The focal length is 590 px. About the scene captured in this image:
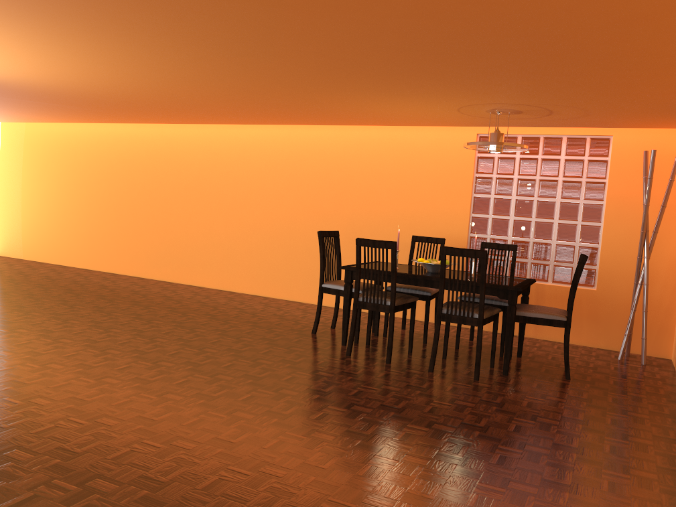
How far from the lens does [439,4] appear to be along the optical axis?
2.04 meters

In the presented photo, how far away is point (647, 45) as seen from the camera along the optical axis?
232 centimetres

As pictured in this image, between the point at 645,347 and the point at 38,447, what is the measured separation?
4014 mm

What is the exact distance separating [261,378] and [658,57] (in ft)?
8.17

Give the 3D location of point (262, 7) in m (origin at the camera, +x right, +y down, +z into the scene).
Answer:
(-0.28, -0.91, 2.21)

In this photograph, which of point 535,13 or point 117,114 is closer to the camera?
point 535,13

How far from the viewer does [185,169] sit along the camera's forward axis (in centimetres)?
658

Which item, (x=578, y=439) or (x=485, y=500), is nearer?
(x=485, y=500)

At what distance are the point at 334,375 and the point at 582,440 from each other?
1.39 m

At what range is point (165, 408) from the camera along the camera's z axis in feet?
9.13

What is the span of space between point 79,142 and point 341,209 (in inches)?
143

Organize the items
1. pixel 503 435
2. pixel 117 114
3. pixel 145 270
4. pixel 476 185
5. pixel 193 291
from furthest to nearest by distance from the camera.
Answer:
1. pixel 145 270
2. pixel 193 291
3. pixel 117 114
4. pixel 476 185
5. pixel 503 435

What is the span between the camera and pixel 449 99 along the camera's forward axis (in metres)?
3.72

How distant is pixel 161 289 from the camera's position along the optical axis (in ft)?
20.2

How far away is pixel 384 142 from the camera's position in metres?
5.57

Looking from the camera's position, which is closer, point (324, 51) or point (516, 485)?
point (516, 485)

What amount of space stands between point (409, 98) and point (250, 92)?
106 centimetres

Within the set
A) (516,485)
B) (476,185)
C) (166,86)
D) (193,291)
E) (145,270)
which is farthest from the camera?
(145,270)

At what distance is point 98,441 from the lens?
236cm

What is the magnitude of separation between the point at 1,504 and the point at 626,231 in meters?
4.51

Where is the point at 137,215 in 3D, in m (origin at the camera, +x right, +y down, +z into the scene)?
(-2.34, -0.44, 6.91)

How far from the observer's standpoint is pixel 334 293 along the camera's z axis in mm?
4502

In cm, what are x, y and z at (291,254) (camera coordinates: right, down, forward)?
(-47, 1, 605)
